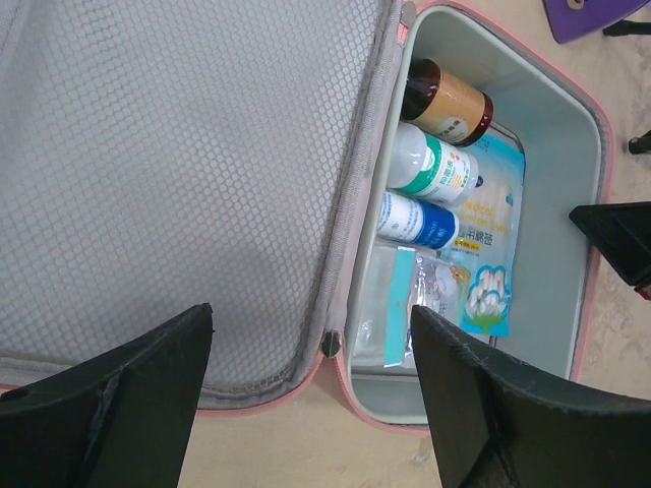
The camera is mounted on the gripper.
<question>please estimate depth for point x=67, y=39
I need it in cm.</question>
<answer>15.8 centimeters</answer>
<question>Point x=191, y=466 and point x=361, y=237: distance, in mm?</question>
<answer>178 millimeters</answer>
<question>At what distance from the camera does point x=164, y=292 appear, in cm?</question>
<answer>17.4 centimeters</answer>
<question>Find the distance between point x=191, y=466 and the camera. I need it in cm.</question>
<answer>24.3 centimeters</answer>
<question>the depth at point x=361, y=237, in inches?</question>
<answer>8.0 inches</answer>
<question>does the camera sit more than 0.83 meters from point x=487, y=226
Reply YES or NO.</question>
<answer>NO</answer>
